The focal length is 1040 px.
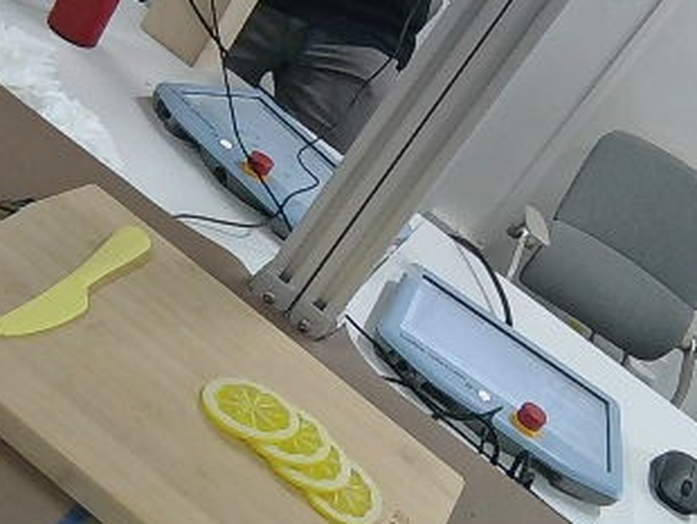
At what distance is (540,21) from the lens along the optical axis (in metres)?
0.654

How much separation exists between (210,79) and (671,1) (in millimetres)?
1435

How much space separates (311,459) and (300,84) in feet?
3.815

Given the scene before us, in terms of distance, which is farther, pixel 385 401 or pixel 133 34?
pixel 133 34

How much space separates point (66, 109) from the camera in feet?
3.325

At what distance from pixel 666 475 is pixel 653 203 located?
1287 millimetres

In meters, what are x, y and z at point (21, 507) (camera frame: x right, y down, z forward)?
(-0.152, 0.114, 0.481)

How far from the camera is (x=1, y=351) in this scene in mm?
531

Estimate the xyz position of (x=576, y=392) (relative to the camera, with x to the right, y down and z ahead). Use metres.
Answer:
(0.260, 0.149, 1.183)

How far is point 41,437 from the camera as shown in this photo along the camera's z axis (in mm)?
500

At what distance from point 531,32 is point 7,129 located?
1.245 feet

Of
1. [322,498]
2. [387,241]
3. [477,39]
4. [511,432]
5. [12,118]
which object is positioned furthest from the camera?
[511,432]

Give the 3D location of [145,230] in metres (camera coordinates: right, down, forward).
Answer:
(-0.139, -0.022, 0.713)

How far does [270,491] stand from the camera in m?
0.565

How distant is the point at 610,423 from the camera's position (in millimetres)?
1160

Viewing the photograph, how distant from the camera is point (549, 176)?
8.559ft

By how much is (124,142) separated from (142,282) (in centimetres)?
46.8

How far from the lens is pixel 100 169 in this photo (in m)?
0.785

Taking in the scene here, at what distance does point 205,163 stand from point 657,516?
62.5 centimetres

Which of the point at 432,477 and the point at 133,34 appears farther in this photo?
the point at 133,34

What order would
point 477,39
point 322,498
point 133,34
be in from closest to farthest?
point 322,498, point 477,39, point 133,34

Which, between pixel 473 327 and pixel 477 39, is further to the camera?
pixel 473 327

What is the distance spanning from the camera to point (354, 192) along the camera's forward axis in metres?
0.712
